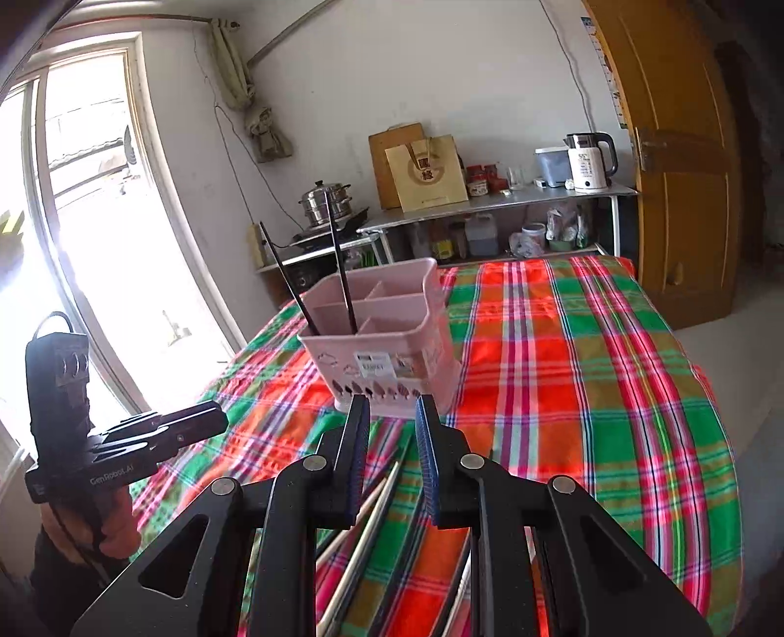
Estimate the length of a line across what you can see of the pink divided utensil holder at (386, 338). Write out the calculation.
Real span ≈ 17.2 cm
Edge pixels: (367, 268), (389, 416)
Span in the image = √((389 − 367)² + (416 − 268)²) = 150 px
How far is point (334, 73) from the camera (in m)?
1.231
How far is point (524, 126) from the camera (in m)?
1.144
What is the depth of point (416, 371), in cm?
27.9
